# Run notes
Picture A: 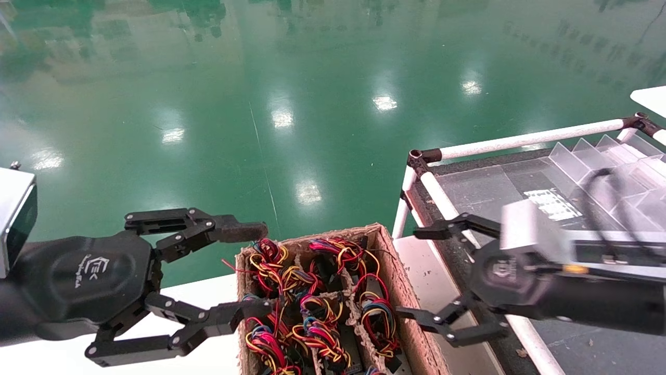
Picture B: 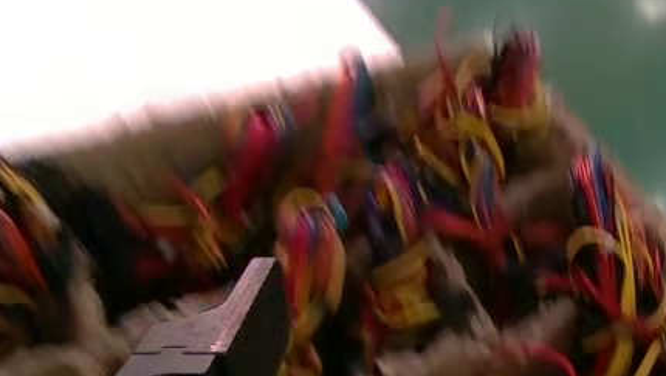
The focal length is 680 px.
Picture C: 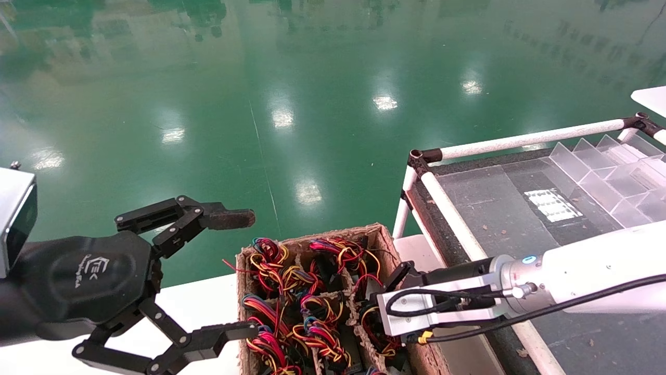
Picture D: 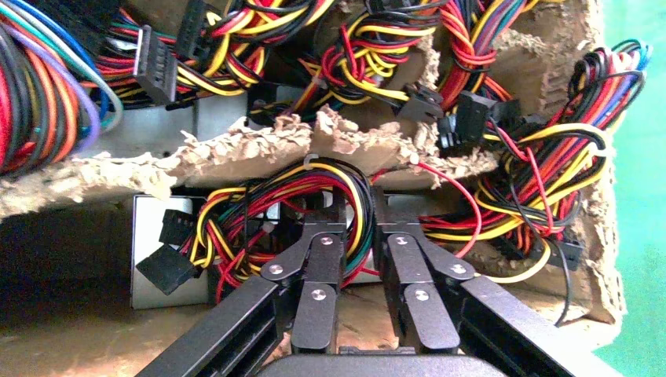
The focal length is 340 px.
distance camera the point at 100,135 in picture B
0.352 metres
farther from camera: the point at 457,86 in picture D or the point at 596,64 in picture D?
The point at 457,86 in picture D
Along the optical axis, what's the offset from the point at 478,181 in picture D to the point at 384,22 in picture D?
-0.047 metres
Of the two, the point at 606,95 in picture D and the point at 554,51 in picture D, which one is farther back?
The point at 554,51 in picture D
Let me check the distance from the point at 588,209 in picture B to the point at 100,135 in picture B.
0.234 metres
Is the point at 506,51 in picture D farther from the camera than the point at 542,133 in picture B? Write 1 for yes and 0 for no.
0
